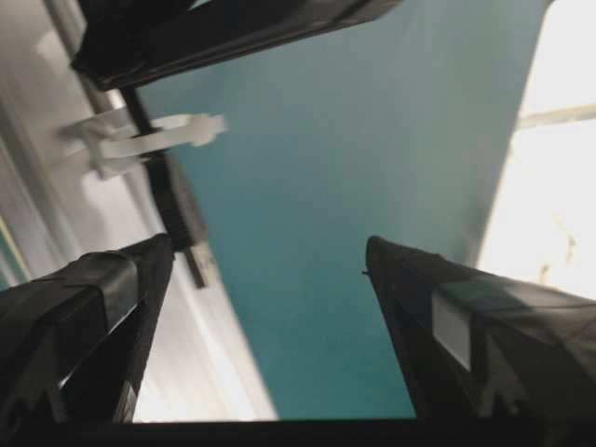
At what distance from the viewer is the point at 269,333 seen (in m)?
0.27

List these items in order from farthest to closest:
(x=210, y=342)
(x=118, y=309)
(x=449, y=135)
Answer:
(x=449, y=135), (x=210, y=342), (x=118, y=309)

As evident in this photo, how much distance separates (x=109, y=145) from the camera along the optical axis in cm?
17.1

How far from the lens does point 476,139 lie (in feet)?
1.30

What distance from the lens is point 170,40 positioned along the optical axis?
134 millimetres

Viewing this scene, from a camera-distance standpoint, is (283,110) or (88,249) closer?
(88,249)

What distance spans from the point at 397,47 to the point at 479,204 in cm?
12.3

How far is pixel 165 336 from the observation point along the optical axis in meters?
0.20

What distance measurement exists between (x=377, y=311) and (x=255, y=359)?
0.09m

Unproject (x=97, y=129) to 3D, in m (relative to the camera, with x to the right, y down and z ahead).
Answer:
(-0.058, -0.028, 0.182)

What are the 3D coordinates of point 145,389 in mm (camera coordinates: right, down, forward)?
(-47, 57, 199)

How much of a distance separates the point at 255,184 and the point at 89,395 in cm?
15.3

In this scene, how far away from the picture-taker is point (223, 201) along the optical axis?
0.827 ft

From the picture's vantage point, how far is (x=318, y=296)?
0.939ft

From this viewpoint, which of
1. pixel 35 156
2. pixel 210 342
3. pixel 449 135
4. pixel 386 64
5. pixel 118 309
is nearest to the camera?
pixel 118 309

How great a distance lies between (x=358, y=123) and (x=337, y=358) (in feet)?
0.40

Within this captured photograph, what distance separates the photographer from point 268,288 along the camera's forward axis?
0.27m

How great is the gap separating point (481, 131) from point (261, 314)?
0.23 metres

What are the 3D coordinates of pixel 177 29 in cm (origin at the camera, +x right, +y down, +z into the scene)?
(-2.5, -4.3, 13.3)

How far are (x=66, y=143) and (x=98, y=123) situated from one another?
11 millimetres

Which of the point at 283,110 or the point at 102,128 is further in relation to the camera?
the point at 283,110

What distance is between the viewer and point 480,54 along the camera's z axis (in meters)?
0.41

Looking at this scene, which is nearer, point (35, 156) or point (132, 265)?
point (132, 265)
